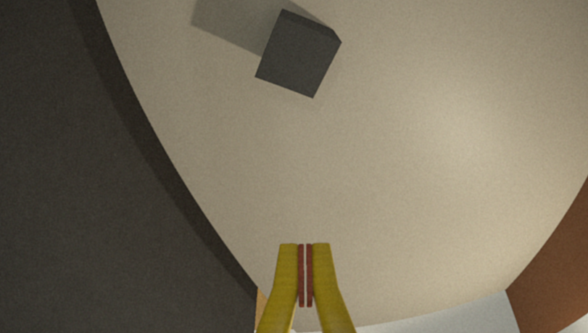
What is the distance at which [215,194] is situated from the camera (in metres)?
0.531

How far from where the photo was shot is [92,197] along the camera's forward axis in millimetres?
488

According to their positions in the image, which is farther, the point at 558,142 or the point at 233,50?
the point at 558,142

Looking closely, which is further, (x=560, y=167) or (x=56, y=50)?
(x=560, y=167)

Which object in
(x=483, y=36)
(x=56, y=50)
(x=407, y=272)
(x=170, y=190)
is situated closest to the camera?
(x=483, y=36)

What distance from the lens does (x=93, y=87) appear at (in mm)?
518

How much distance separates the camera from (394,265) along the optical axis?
72.7 cm

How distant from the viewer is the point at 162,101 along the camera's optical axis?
0.396 meters

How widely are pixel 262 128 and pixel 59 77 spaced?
48.1cm

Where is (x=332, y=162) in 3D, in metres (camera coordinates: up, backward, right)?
(0.008, -0.475, 0.068)

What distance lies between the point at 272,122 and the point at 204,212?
0.912 ft

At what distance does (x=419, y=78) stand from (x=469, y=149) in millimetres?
201

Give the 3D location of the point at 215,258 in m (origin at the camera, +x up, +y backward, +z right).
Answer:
(-0.382, -1.040, -0.326)

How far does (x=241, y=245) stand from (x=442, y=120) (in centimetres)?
53.6

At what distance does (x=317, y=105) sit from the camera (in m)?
0.404

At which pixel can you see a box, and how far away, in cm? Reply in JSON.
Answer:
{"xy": [298, 54], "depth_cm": 27.7}

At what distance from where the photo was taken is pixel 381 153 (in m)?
0.462

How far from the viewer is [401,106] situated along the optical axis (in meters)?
0.400
